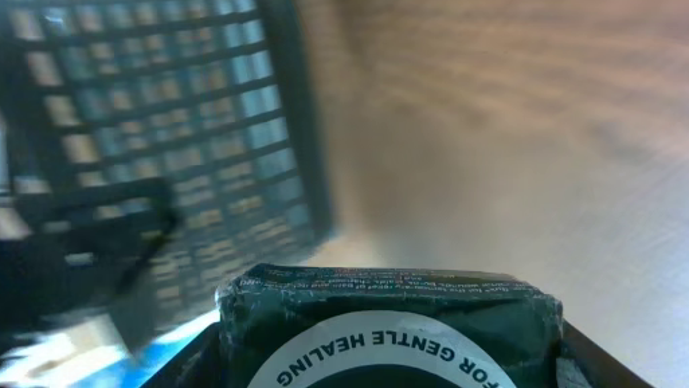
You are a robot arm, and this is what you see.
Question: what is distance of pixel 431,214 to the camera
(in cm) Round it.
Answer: 32 cm

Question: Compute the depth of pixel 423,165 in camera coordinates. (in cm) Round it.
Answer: 31 cm

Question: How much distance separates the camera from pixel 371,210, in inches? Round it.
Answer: 17 in

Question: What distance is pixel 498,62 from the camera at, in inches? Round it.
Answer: 8 in

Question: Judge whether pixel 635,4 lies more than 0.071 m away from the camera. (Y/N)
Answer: Y

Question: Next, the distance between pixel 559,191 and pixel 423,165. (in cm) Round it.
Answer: 12 cm

